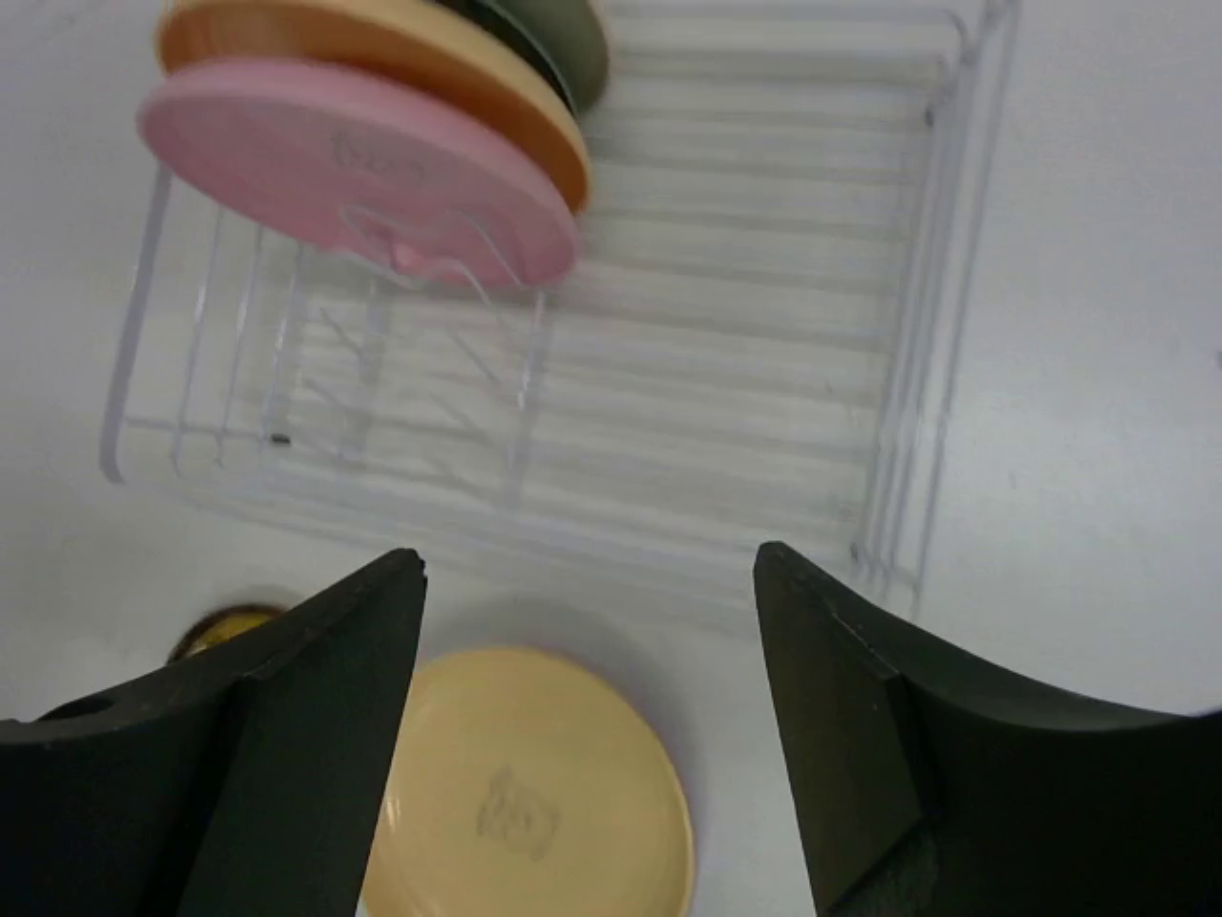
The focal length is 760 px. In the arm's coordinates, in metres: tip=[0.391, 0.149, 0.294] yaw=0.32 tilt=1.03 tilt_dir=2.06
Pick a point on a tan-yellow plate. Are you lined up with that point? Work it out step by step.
Tan-yellow plate: at (537, 803)
Where the gripper would land, going straight down: (742, 562)
Gap right in the image ≈ -0.116 m
Gap up in the image ≈ -0.130 m
Image right, in the arm's axes = (cos(yaw), sin(yaw)) = (cos(0.32), sin(0.32)) = (0.949, 0.315)
Image up, in the arm's axes = (-sin(yaw), cos(yaw)) = (-0.315, 0.949)
Move = gap right × image right + gap up × image up = -0.116 × (0.949, 0.315) + (-0.130) × (-0.315, 0.949) = (-0.069, -0.160) m
Goal = tip + move = (0.391, 0.149) + (-0.069, -0.160) = (0.322, -0.011) m
Distance to move = √((-0.069)² + (-0.160)²) = 0.174 m
Lined up (within 0.02 m)? 0.174 ≥ 0.02, so no
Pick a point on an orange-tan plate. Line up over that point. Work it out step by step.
Orange-tan plate: at (422, 46)
Where the gripper would land, going straight down: (742, 562)
Gap right in the image ≈ -0.088 m
Gap up in the image ≈ 0.186 m
Image right, in the arm's axes = (cos(yaw), sin(yaw)) = (cos(0.32), sin(0.32)) = (0.949, 0.315)
Image up, in the arm's axes = (-sin(yaw), cos(yaw)) = (-0.315, 0.949)
Move = gap right × image right + gap up × image up = -0.088 × (0.949, 0.315) + 0.186 × (-0.315, 0.949) = (-0.142, 0.149) m
Goal = tip + move = (0.391, 0.149) + (-0.142, 0.149) = (0.249, 0.298) m
Distance to move = √((-0.142)² + 0.149²) = 0.206 m
Lined up before moving (within 0.02 m)? 0.206 ≥ 0.02, so no
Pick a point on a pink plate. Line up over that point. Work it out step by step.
Pink plate: at (340, 157)
Where the gripper would land, going straight down: (742, 562)
Gap right in the image ≈ -0.146 m
Gap up in the image ≈ 0.172 m
Image right, in the arm's axes = (cos(yaw), sin(yaw)) = (cos(0.32), sin(0.32)) = (0.949, 0.315)
Image up, in the arm's axes = (-sin(yaw), cos(yaw)) = (-0.315, 0.949)
Move = gap right × image right + gap up × image up = -0.146 × (0.949, 0.315) + 0.172 × (-0.315, 0.949) = (-0.193, 0.117) m
Goal = tip + move = (0.391, 0.149) + (-0.193, 0.117) = (0.198, 0.266) m
Distance to move = √((-0.193)² + 0.117²) = 0.226 m
Lined up before moving (within 0.02 m)? 0.226 ≥ 0.02, so no
